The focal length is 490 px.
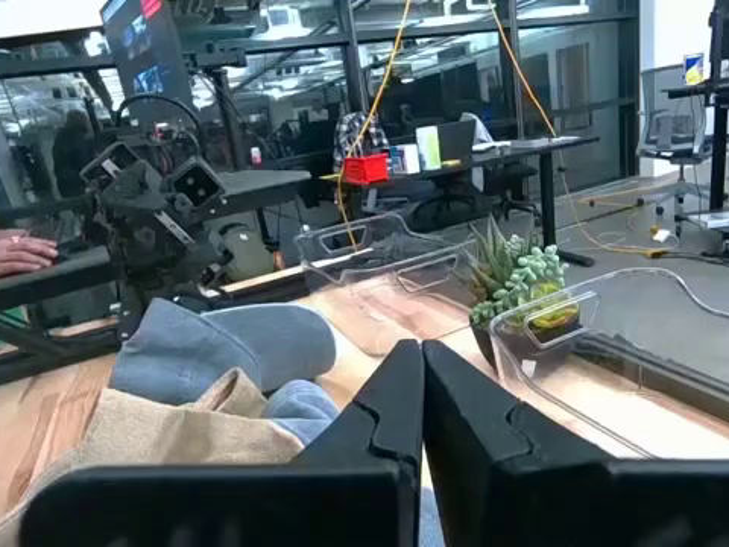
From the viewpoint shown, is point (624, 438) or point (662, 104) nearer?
point (624, 438)

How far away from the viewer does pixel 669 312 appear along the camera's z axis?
2418 mm

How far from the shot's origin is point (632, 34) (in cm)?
457.1

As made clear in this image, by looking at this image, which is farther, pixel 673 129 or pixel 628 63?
pixel 628 63

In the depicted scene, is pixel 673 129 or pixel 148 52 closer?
pixel 148 52

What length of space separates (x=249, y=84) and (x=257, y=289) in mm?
3375

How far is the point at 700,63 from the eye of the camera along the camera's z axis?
309.2 centimetres

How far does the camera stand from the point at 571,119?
4.576 metres

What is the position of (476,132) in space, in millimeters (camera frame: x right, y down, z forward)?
(695, -872, 3033)

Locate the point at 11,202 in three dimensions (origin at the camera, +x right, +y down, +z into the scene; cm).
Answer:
(-237.6, -47.6, 336.2)

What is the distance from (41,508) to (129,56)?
1.480 meters

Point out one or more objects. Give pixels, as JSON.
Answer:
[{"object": "hats", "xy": [211, 398]}]

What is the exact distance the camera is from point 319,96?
3.894 m

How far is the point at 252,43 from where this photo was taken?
3758 millimetres

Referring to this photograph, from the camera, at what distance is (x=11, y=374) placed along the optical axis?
65.9 centimetres

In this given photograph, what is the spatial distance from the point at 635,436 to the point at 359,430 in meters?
0.367

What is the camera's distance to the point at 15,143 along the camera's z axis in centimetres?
331.7

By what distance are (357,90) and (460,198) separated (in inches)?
45.32
